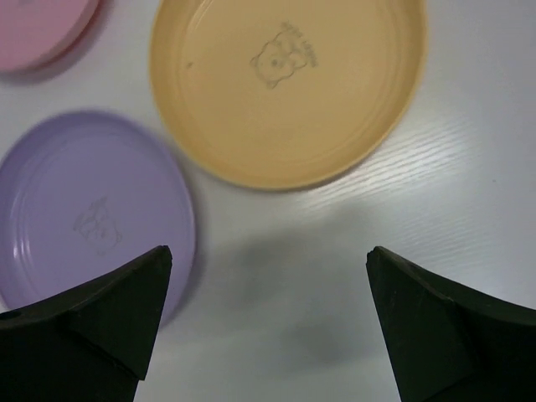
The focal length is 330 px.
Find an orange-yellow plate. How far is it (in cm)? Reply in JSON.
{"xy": [278, 92], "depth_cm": 25.1}
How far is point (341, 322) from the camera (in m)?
0.24
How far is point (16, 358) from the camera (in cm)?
5.9
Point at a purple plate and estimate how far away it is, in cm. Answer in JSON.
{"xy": [94, 192], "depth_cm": 28.6}
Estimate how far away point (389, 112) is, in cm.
22.6
